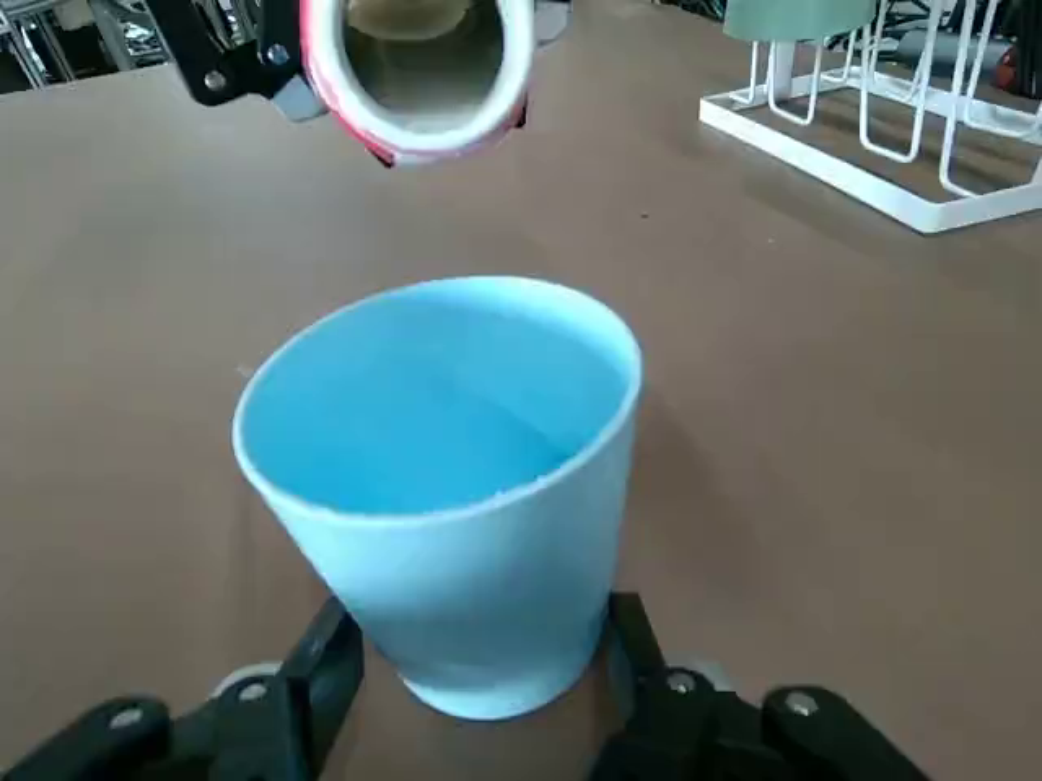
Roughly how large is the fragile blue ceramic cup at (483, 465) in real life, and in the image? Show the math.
Real size ≈ 9.2 cm
Endpoints: (360, 300), (602, 624)
Size in the image = √((602 - 360)² + (624 - 300)²) = 404 px
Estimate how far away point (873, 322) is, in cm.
25.4
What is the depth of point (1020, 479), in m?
0.19
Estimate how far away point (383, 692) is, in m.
0.16
